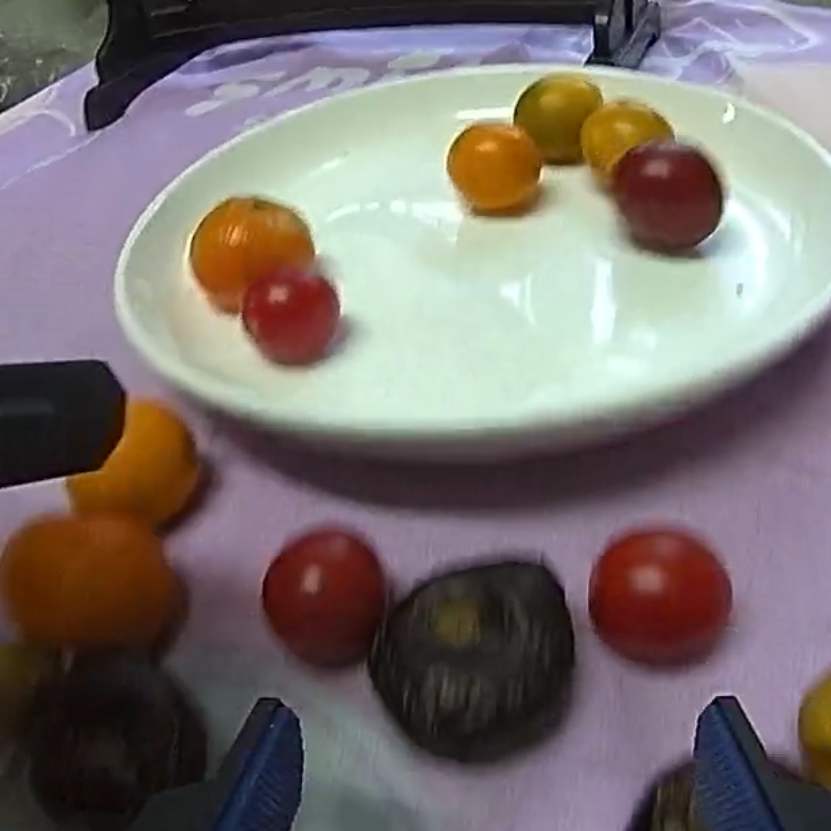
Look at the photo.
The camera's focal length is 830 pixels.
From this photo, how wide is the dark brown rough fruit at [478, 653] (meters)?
I'd estimate 0.042 m.
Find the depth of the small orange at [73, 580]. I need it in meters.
It's roughly 0.169 m from the lens.
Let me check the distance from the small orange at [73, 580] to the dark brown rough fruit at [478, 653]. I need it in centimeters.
About 9.2 cm apart.
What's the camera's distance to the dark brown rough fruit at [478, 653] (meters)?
Close to 0.165 m.
